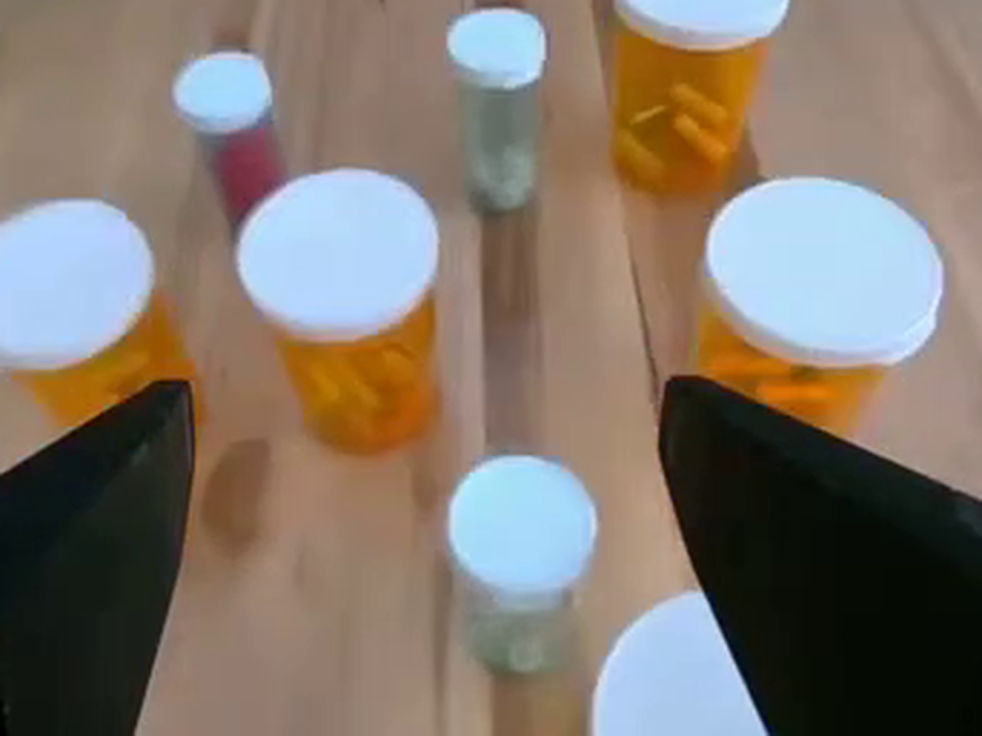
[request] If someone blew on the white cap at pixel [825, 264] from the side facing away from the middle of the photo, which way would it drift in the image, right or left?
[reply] Left
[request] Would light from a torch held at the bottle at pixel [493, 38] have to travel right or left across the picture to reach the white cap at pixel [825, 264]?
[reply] Right
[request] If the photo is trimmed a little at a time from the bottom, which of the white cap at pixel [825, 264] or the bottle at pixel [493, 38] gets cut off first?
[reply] The white cap
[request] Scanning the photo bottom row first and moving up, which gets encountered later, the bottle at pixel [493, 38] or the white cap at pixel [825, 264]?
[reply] The bottle
